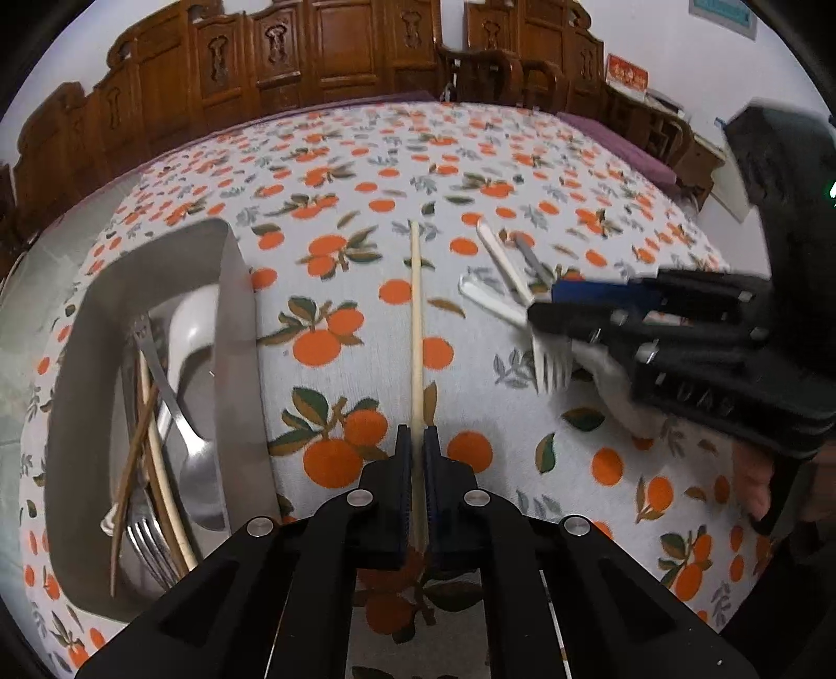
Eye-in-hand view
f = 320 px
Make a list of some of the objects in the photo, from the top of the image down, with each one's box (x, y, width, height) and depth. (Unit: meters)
purple seat cushion: [242, 90, 196, 36]; 0.853 m
purple seat cushion: [556, 113, 121, 77]; 0.730 m
white plastic fork: [458, 274, 107, 119]; 0.168 m
metal spoon: [133, 314, 92, 217]; 0.121 m

